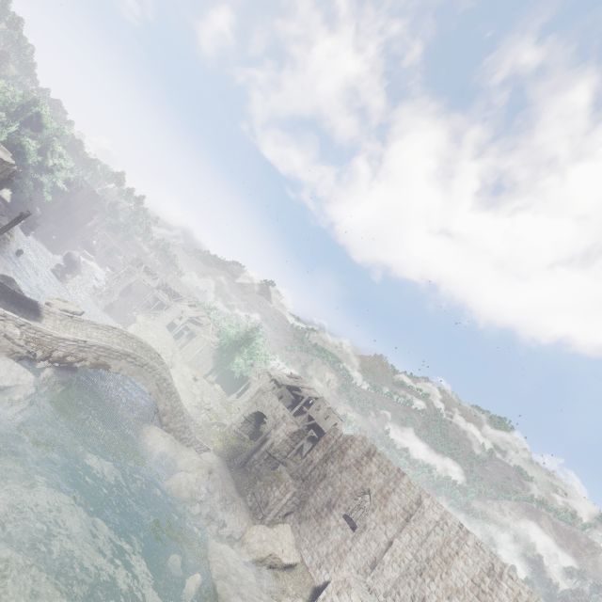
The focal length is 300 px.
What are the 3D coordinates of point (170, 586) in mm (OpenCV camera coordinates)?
(-6195, 13575, 14312)

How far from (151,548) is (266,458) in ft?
49.6

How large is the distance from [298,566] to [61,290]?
4091 cm

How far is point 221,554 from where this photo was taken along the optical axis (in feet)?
58.5

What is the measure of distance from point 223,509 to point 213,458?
5.13m

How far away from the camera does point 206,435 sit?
99.3 ft

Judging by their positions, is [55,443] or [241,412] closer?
[55,443]

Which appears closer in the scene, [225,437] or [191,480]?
[191,480]

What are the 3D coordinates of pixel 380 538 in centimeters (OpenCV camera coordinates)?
(550, 1643, 2083)

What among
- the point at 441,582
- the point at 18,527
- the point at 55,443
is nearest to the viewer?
the point at 18,527

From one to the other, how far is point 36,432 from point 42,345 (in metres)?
5.15

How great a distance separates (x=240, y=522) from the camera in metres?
21.6

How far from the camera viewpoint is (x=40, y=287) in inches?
1289

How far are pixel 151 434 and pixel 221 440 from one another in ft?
31.1

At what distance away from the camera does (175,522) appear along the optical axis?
1814 cm

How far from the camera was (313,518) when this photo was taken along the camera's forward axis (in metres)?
24.0

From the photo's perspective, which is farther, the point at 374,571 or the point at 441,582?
the point at 374,571

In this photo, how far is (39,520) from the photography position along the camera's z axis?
12.3 metres

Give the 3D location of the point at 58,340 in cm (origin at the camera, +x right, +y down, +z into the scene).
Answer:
(-1487, 245, 1848)

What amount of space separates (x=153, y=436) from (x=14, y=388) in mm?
9929

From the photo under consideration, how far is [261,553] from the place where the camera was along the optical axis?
19.1m

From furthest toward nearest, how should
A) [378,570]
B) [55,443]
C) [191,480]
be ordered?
[191,480]
[378,570]
[55,443]

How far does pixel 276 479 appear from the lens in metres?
25.1
